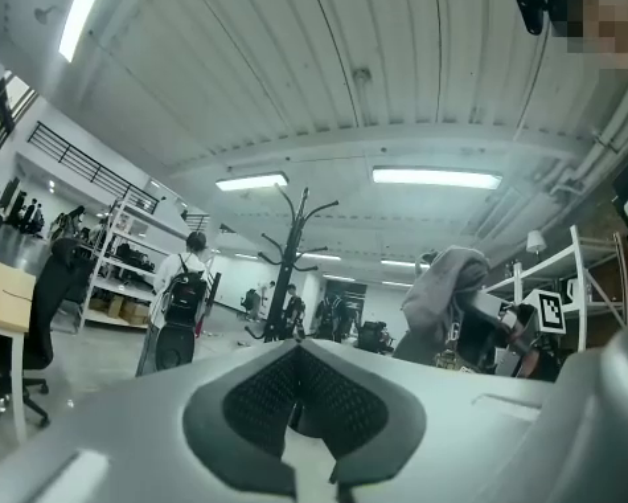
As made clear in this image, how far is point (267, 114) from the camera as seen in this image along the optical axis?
69.48 inches

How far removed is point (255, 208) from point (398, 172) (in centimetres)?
306.6

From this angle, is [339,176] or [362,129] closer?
[362,129]

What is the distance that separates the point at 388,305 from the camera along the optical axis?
5221 mm

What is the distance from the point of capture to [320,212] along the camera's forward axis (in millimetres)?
3655

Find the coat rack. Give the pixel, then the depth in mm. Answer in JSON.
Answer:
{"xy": [296, 240], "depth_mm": 874}

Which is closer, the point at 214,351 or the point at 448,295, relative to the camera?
the point at 448,295

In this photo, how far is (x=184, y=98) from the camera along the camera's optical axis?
158.7cm

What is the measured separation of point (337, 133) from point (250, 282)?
5.394 m

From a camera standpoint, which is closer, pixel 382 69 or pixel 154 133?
pixel 382 69

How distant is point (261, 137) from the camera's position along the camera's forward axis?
6.856ft

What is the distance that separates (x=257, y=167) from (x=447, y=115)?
238.8cm

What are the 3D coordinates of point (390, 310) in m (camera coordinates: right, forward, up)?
(2.071, 5.163, -1.588)

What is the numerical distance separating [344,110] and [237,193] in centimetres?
262.4

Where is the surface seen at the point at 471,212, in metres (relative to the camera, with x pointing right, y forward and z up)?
(2.318, 2.524, 0.553)

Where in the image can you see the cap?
(452, 285)

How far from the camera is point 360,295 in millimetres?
5525

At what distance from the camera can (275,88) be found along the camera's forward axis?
1457mm

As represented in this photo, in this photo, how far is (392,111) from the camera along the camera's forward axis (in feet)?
4.929
